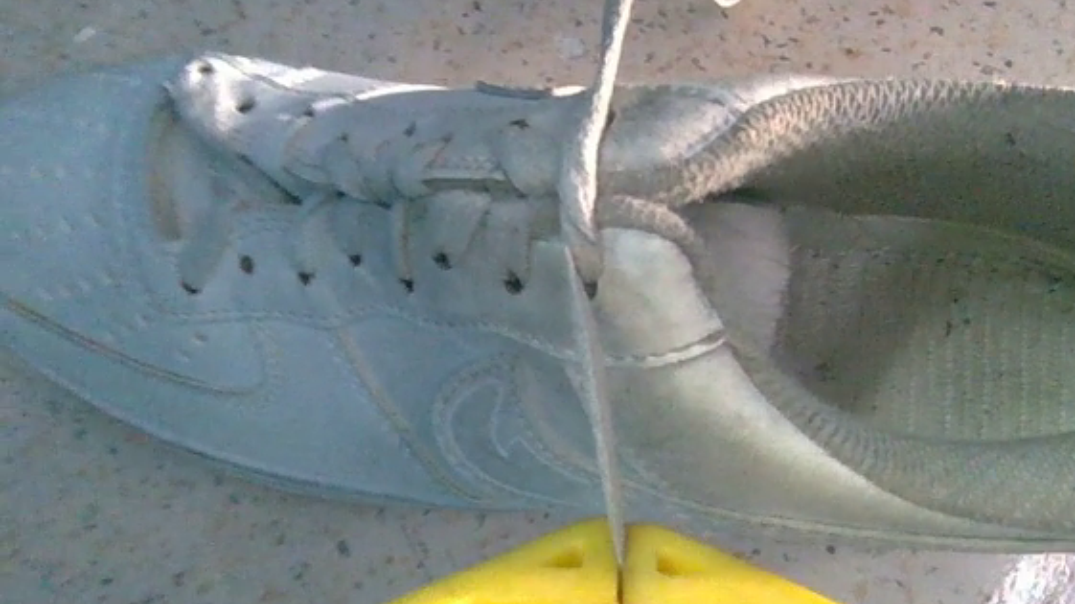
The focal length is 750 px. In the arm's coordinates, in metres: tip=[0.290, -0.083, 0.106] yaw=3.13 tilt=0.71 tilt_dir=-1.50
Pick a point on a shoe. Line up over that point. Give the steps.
Shoe: at (884, 300)
Spot straight below the gripper: (651, 521)
Offset right in the picture ≈ 0.047 m
Offset up in the picture ≈ 0.045 m
Picture right, in the arm's axes = (cos(yaw), sin(yaw)) = (cos(3.13), sin(3.13)) = (-1.000, 0.012)
Picture up, in the arm's axes = (-sin(yaw), cos(yaw)) = (-0.012, -1.000)
Move = offset right * picture right + offset up * picture up = 0.047 * (-1.000, 0.012) + 0.045 * (-0.012, -1.000) = (-0.048, -0.044) m
New position = tip + move = (0.290, -0.083) + (-0.048, -0.044) = (0.242, -0.127) m
Distance to move = sqrt((-0.048)^2 + (-0.044)^2) = 0.065 m
Already lined up (within 0.02 m)? 0.065 >= 0.02, so no
